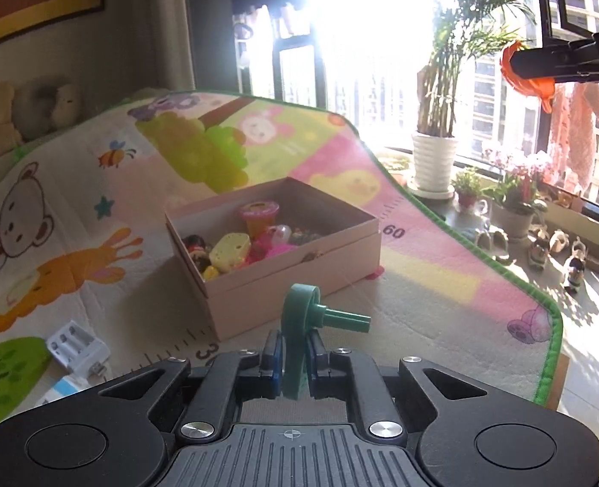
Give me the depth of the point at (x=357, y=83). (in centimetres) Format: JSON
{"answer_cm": 250.3}

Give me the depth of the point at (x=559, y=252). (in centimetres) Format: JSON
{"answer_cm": 127.7}

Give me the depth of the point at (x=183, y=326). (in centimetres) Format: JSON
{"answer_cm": 30.5}

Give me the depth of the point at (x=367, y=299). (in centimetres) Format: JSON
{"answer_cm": 32.8}

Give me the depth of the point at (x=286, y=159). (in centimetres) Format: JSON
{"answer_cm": 59.8}

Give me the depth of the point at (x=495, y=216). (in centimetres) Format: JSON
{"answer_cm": 148.8}

